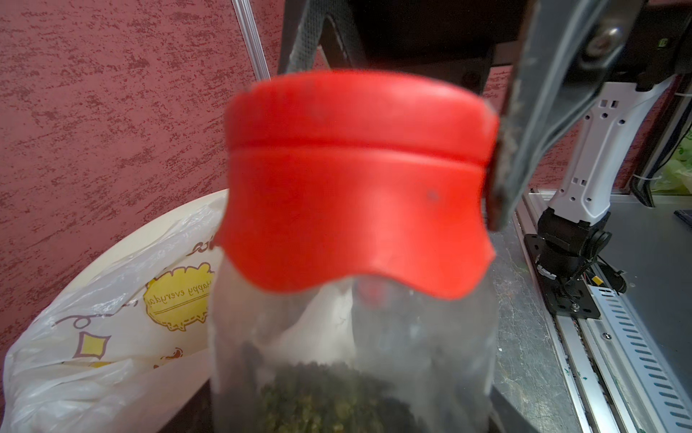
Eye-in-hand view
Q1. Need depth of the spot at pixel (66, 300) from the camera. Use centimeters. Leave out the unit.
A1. 20.5

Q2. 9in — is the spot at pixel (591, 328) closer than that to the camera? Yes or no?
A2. no

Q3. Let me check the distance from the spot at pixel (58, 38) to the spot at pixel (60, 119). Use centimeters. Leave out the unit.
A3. 11.1

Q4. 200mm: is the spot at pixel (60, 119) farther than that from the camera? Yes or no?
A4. yes

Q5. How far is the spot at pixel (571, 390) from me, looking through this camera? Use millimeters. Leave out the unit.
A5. 350

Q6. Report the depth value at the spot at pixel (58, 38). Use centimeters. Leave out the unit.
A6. 36.5

